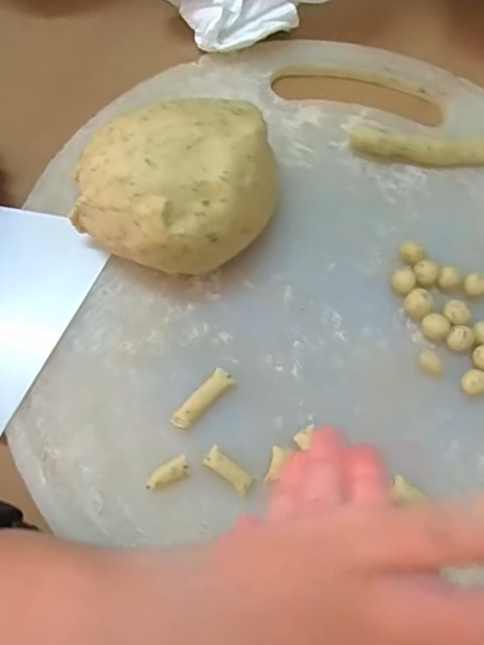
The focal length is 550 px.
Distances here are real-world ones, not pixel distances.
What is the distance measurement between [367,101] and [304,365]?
178mm

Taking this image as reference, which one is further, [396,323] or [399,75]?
[399,75]

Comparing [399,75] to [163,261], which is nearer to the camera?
[163,261]

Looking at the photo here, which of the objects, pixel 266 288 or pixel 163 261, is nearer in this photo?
pixel 163 261

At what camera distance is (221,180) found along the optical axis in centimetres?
25.4

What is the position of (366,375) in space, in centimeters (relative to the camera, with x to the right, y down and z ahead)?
(6.6, 2.8, 29.2)

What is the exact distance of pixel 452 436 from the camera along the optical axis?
28.6 centimetres

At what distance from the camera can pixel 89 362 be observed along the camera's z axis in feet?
0.935

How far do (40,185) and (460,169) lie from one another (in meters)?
0.247

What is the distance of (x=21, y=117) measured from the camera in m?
0.340

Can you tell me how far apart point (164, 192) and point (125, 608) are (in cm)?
16.9

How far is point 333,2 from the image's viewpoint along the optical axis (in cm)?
36.4

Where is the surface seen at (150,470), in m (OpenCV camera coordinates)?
(-0.045, 0.072, 0.268)

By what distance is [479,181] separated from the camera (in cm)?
32.8

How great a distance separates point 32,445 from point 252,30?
0.274m

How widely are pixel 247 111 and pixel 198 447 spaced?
0.170 m

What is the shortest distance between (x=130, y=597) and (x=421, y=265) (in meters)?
0.223

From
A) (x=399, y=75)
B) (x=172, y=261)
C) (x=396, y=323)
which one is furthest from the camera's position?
(x=399, y=75)

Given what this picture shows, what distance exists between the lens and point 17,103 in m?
0.343

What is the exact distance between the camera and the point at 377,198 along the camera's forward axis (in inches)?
12.64

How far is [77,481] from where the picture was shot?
0.872ft

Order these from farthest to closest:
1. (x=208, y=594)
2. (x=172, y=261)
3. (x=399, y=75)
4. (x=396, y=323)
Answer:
(x=399, y=75) > (x=396, y=323) > (x=172, y=261) > (x=208, y=594)

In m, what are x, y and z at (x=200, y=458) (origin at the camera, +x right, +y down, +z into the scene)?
(-0.021, 0.067, 0.270)
